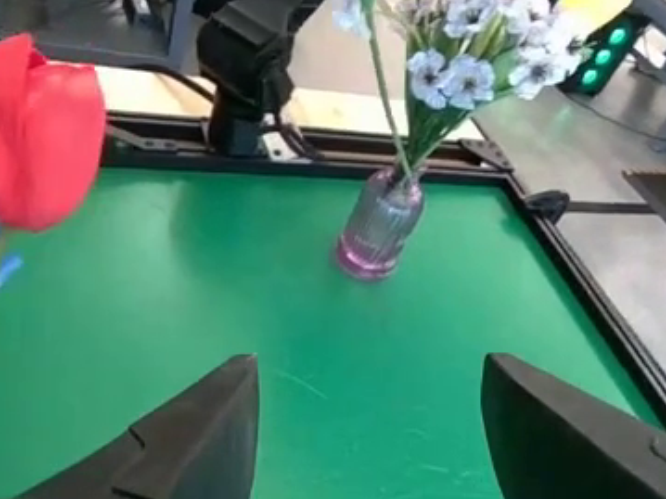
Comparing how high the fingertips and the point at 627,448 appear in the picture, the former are higher.
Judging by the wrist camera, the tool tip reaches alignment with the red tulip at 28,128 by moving up.
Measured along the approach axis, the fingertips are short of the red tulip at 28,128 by 6.1 centimeters.
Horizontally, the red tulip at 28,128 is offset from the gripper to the left.
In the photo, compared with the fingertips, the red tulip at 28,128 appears higher.
